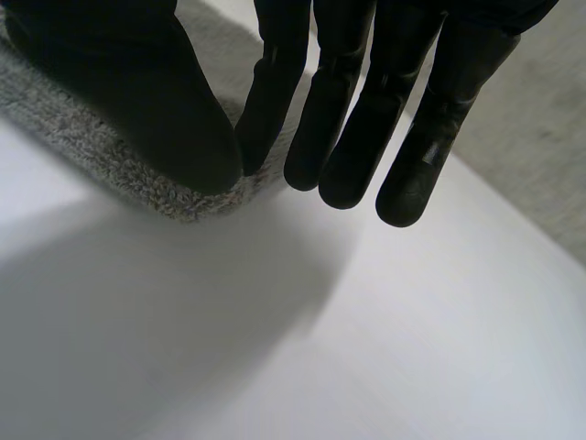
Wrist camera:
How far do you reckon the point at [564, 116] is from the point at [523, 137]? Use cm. 5.6
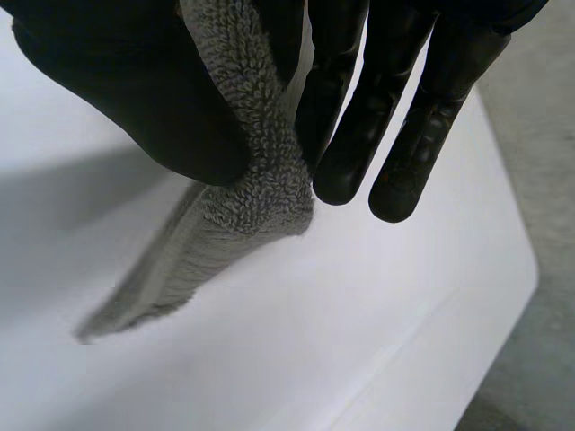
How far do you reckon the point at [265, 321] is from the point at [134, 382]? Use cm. 9.9
